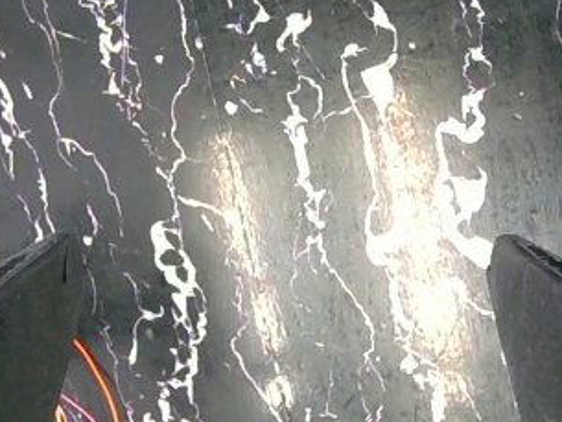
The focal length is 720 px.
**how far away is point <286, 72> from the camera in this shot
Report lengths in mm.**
Its depth is about 337 mm.

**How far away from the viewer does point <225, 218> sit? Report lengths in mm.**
The camera is 379 mm from point <225, 218>.

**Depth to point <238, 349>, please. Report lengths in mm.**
It's roughly 399 mm from the lens.

